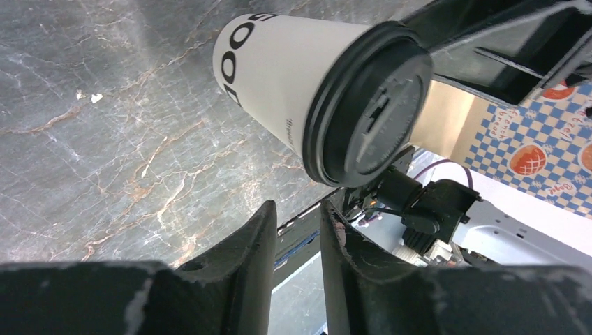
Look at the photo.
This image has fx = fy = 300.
How far off is the surface at (331, 172) from whoever took this picture? Answer: roughly 5.6 inches
So is the surface at (123, 35) further from the camera than 20 inches, would you say? Answer: no
Depth check: which is nearer the camera, the surface at (293, 257) or the surface at (142, 158)? Answer: the surface at (142, 158)
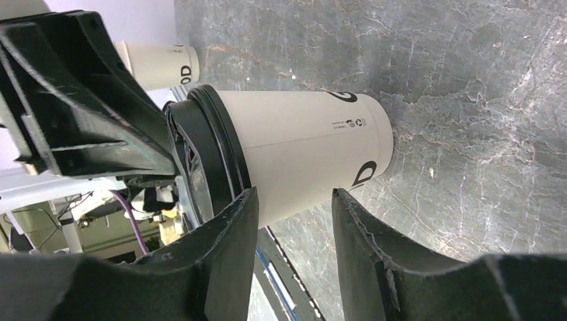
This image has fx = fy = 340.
How far off is the surface at (252, 12) from whoever took this picture? Answer: roughly 14.1 inches
So is the surface at (84, 100) further from the camera than 3.5 inches, would you say? Answer: yes
Depth check: which is nearer the camera, the surface at (546, 174) or the surface at (356, 312)? Answer: the surface at (356, 312)
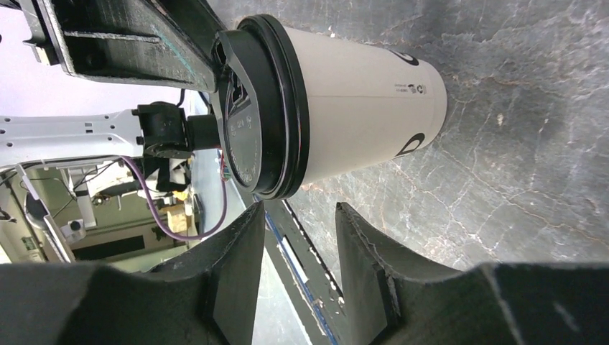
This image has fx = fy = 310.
How far off is the surface at (121, 91) from whoever took this picture? Answer: roughly 29.5 inches
So is the surface at (579, 40) further from the camera than 2 inches, would you say? Answer: yes
Depth check: which is nearer the camera, the surface at (45, 287) or the surface at (174, 161)? Answer: the surface at (45, 287)
